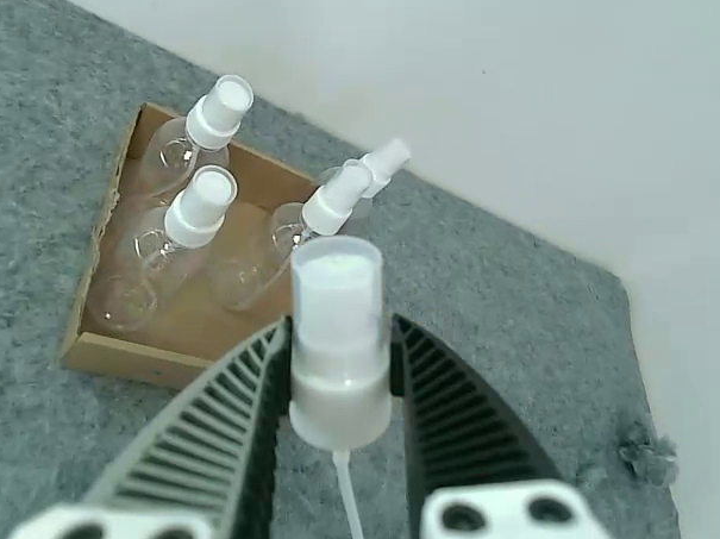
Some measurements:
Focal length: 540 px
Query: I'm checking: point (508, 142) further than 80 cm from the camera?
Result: No.
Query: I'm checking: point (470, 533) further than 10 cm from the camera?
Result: No.
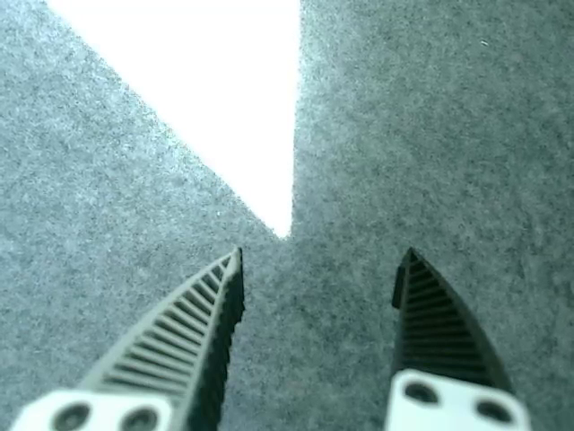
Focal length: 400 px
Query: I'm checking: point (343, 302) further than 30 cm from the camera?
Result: No.
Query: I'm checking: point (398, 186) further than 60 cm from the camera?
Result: No.
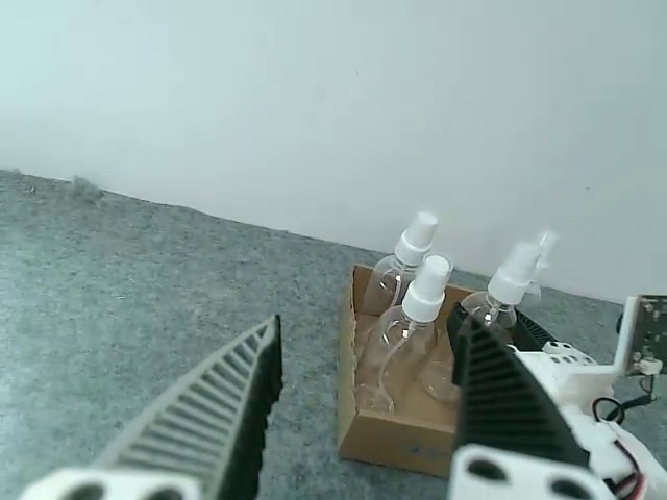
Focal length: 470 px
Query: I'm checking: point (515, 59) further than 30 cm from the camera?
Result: Yes.
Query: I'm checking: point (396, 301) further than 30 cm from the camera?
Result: Yes.
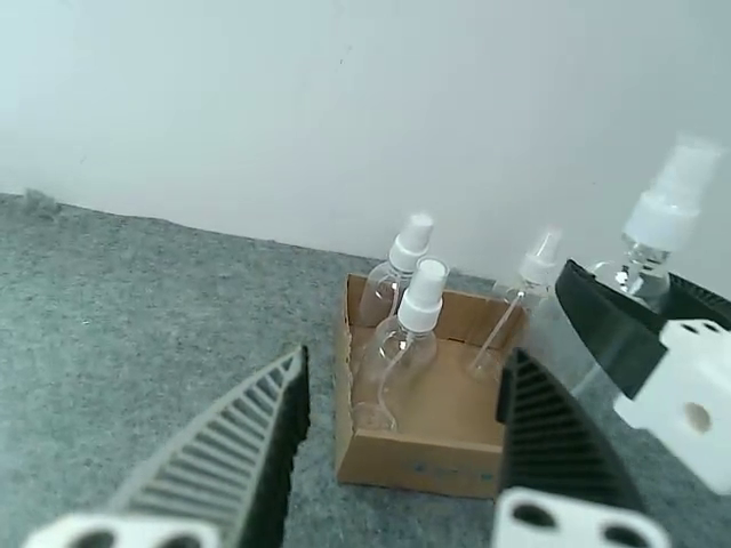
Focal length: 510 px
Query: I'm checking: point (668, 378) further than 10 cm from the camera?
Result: Yes.
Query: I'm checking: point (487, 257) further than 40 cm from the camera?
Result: Yes.
